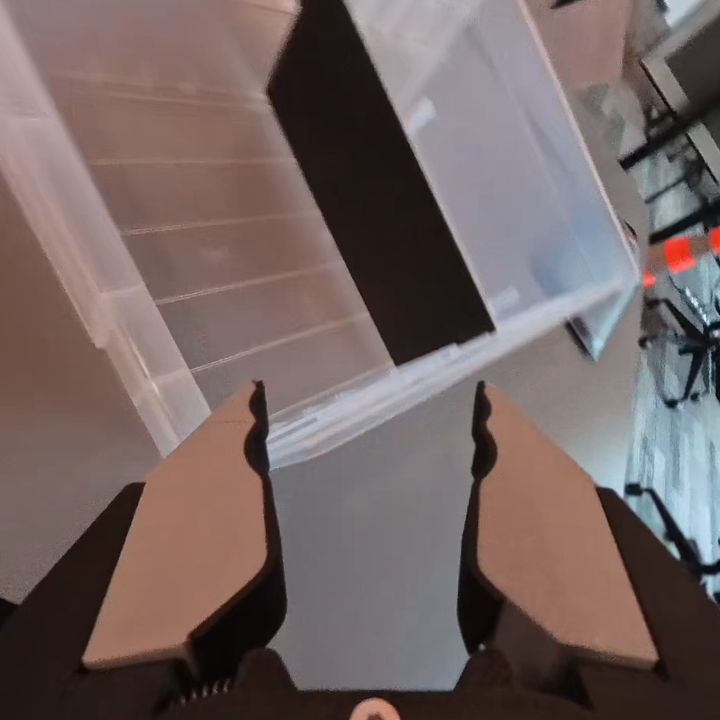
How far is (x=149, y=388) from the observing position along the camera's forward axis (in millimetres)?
149

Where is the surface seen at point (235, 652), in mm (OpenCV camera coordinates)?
(-19, 45, 62)

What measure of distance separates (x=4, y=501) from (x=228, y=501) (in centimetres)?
12.5

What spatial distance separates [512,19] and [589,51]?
7.185ft

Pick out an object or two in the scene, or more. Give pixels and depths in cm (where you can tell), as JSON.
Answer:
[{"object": "clear plastic bin", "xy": [200, 172]}, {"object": "black divider", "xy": [376, 201], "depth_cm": 24.7}]

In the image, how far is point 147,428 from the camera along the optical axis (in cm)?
18.3

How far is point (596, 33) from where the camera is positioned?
1998 millimetres

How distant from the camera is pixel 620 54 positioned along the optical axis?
1.97 m

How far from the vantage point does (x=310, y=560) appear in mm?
205

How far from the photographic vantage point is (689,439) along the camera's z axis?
8.041 feet

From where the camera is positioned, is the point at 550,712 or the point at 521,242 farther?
the point at 521,242

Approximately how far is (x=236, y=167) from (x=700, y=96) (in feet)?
2.55

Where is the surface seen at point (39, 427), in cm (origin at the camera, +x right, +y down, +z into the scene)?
(-12.2, 2.8, 16.9)

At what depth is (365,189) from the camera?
0.821 feet

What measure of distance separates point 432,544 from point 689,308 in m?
3.62

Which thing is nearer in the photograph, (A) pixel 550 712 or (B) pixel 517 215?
(A) pixel 550 712

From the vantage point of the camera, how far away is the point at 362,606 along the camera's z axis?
0.693 feet
